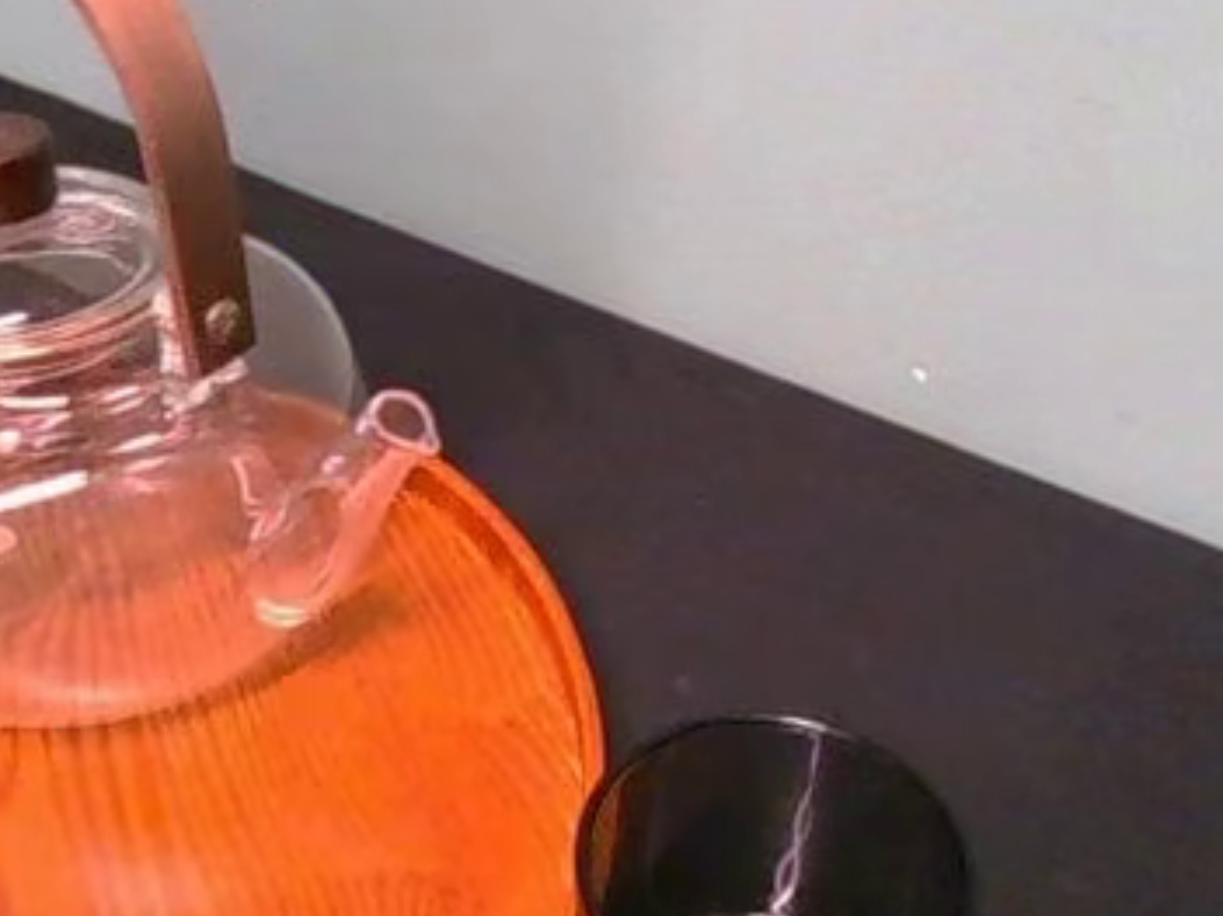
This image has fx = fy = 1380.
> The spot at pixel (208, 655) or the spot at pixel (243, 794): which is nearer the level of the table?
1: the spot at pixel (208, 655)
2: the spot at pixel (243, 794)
2: the spot at pixel (243, 794)
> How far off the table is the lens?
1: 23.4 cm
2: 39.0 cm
1: 23.4 cm
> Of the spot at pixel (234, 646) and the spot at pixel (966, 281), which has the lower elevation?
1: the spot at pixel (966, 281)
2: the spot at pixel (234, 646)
2: the spot at pixel (234, 646)
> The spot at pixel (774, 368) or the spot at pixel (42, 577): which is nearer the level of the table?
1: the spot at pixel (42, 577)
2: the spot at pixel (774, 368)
2: the spot at pixel (774, 368)
